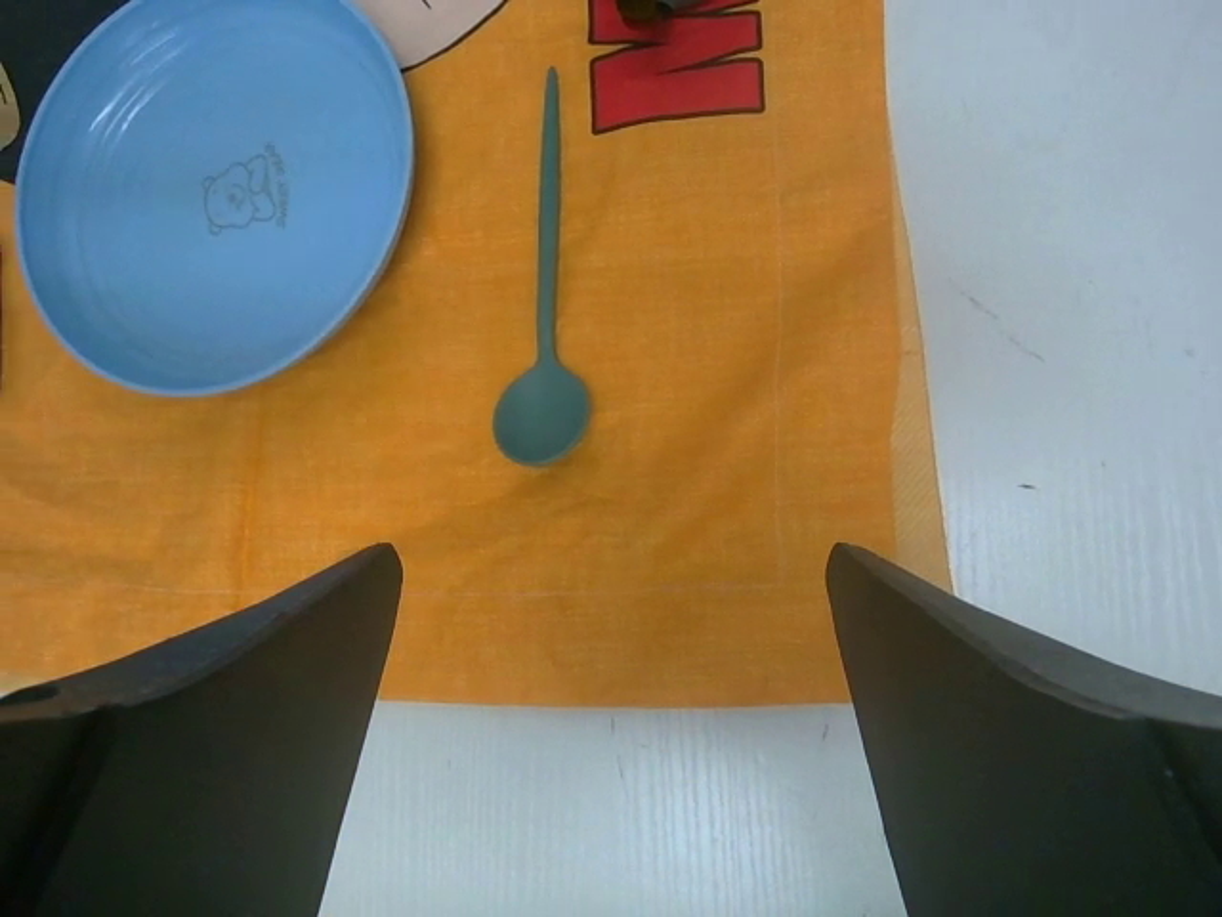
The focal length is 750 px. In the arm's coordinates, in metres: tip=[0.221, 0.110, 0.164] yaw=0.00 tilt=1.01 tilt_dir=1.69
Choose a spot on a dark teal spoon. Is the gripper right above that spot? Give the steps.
Dark teal spoon: pixel (541, 419)
Spot straight below the gripper: (683, 556)
Gap right in the picture ~ -0.058 m
Gap up in the picture ~ 0.057 m
Picture right, in the arm's axes = (cos(yaw), sin(yaw)) = (cos(0.00), sin(0.00)) = (1.000, 0.000)
Picture up, in the arm's axes = (-sin(yaw), cos(yaw)) = (0.000, 1.000)
Move = gap right * picture right + gap up * picture up = -0.058 * (1.000, 0.000) + 0.057 * (0.000, 1.000) = (-0.058, 0.057) m
Target = tip + move = (0.221, 0.110) + (-0.058, 0.057) = (0.163, 0.167) m
Length of the move = sqrt((-0.058)**2 + 0.057**2) = 0.081 m
Lined up (within 0.02 m)? 0.081 >= 0.02, so no
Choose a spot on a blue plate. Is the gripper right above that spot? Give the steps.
Blue plate: pixel (214, 176)
Spot straight below the gripper: (683, 556)
Gap right in the picture ~ -0.220 m
Gap up in the picture ~ 0.181 m
Picture right, in the arm's axes = (cos(yaw), sin(yaw)) = (cos(0.00), sin(0.00)) = (1.000, 0.000)
Picture up, in the arm's axes = (-sin(yaw), cos(yaw)) = (0.000, 1.000)
Move = gap right * picture right + gap up * picture up = -0.220 * (1.000, 0.000) + 0.181 * (0.000, 1.000) = (-0.220, 0.181) m
Target = tip + move = (0.221, 0.110) + (-0.220, 0.181) = (0.001, 0.291) m
Length of the move = sqrt((-0.220)**2 + 0.181**2) = 0.285 m
Lined up (within 0.02 m)? 0.285 >= 0.02, so no
